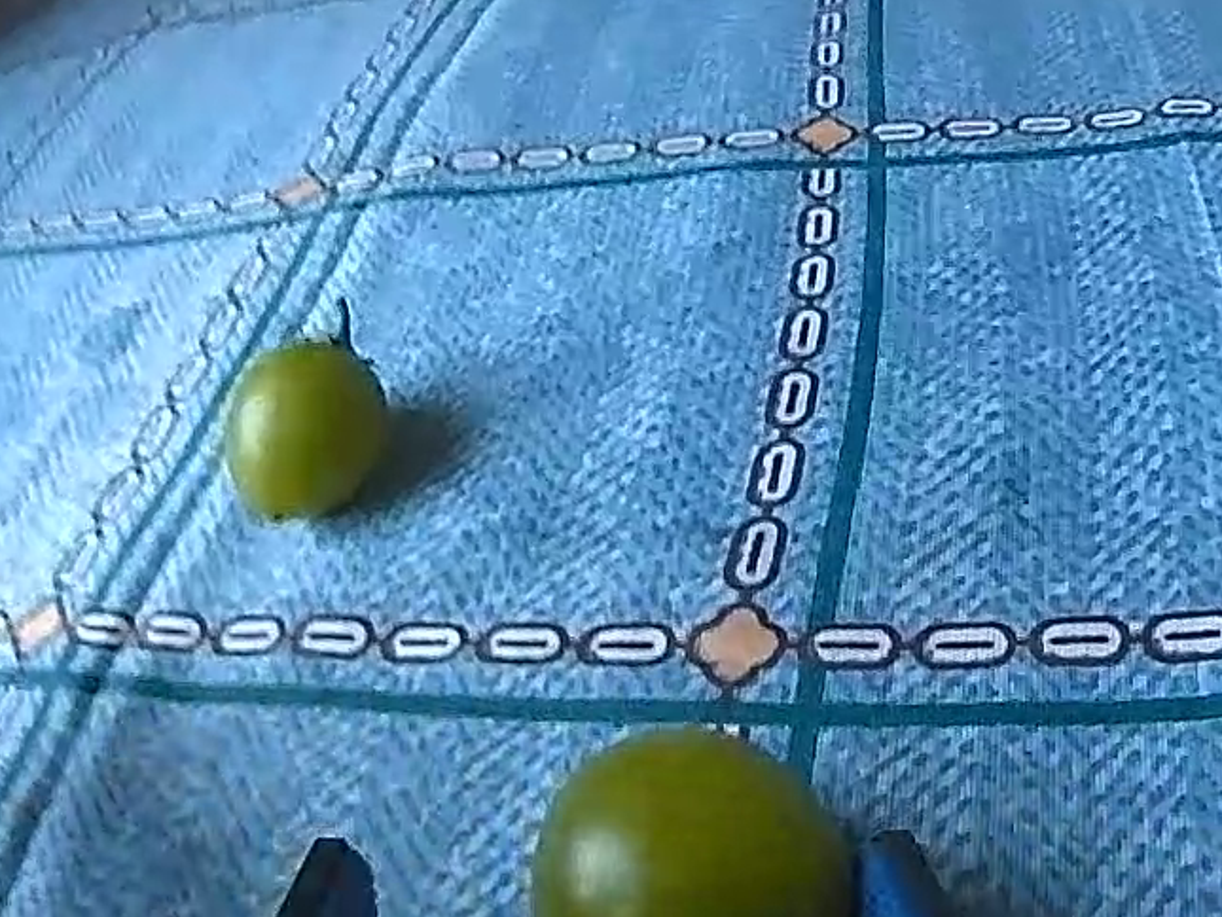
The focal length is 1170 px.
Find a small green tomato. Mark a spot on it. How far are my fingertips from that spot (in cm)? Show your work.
Where the fingertips would meet: pixel (625, 889), depth ≈ 12.9 cm
Small green tomato: pixel (302, 421), depth ≈ 18.4 cm
Ahead = object depth - fingertip depth = 18.4 - 12.9 = 5.5 cm
Right of the fingertips ≈ -5.2 cm
Down from the fingertips ≈ -6.0 cm
Distance = √(ahead² + right² + down²) = √(5.5² + (-5.2)² + (-6.0)²) = 9.7 cm
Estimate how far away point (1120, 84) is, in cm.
22.5
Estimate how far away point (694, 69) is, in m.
0.263
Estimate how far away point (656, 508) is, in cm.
18.1
